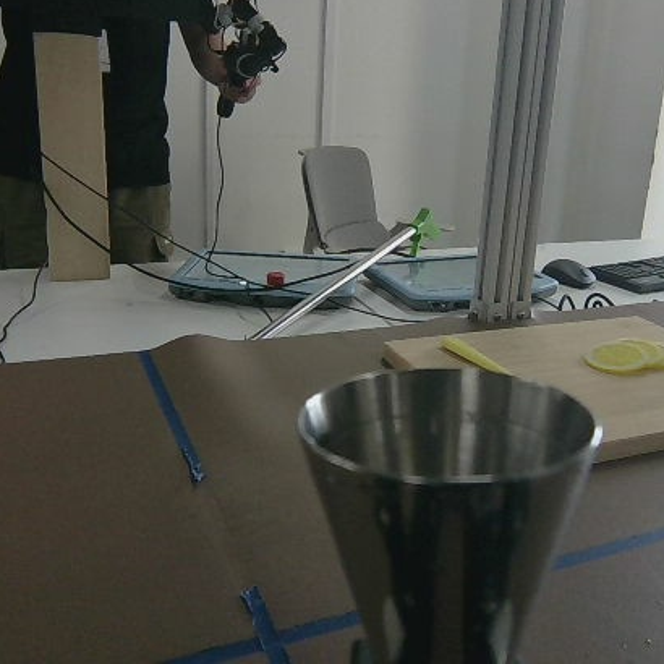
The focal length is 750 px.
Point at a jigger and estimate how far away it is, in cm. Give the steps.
Location: (463, 554)
Endpoints: (327, 516), (569, 516)
Apparent size = 569 - 327 = 242 px
Physical size ~ 6.3 cm
Depth = focal length * physical size / apparent size = 750 * 6.3 / 242 = 19.5 cm
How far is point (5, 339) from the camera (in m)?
0.982
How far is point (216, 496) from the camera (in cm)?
48.9
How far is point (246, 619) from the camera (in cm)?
38.4
